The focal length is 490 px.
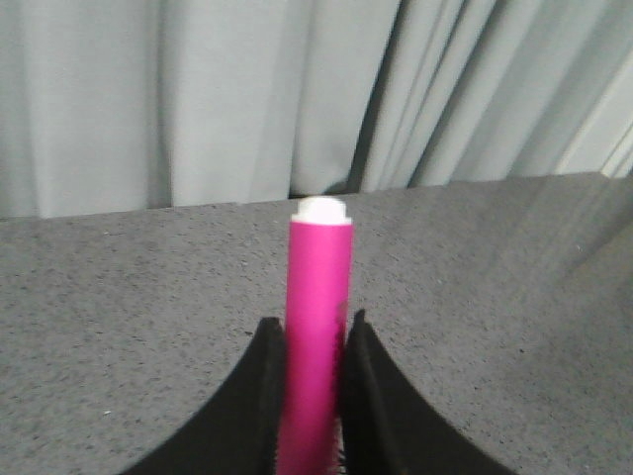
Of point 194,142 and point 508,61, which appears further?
point 508,61

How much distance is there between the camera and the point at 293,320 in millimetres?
105

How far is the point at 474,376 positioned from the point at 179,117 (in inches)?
13.20

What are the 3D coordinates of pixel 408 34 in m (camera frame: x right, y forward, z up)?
(0.093, 0.497, 0.186)

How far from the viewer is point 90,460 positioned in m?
0.279

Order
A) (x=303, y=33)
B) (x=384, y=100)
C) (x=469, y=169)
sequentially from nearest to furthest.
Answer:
1. (x=303, y=33)
2. (x=384, y=100)
3. (x=469, y=169)

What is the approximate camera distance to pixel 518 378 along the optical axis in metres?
0.413

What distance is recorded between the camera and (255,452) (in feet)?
0.212

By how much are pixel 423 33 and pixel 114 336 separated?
400mm

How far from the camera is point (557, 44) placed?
61.3 centimetres

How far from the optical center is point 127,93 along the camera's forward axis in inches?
15.59

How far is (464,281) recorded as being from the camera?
0.502 metres

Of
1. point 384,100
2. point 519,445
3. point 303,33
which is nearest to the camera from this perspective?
point 519,445

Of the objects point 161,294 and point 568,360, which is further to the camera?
point 568,360

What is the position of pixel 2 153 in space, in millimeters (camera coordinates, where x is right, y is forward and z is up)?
(-248, 388, 50)

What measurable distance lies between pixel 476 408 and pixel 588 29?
497mm

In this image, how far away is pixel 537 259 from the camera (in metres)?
0.571

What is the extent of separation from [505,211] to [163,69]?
0.460 metres

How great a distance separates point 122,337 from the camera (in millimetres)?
347

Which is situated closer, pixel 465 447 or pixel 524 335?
pixel 465 447

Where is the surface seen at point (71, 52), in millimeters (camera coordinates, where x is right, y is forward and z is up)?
(-175, 352, 118)

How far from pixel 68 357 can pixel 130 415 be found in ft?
0.197

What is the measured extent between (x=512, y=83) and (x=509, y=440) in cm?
45.1
